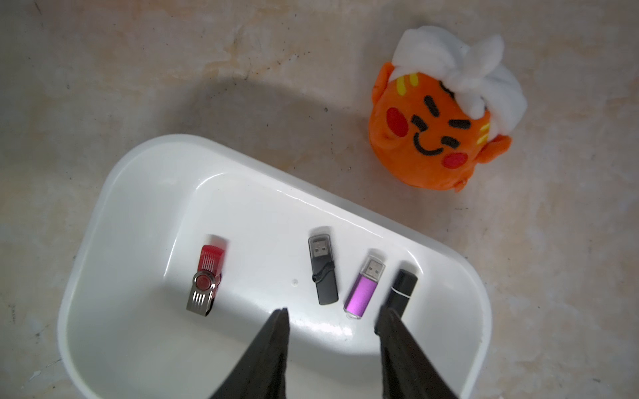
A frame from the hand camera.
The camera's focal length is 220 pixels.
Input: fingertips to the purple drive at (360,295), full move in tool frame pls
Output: 1.2 in right, 2.7 in down, 2.9 in forward
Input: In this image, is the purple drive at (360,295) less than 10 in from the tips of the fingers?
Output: yes
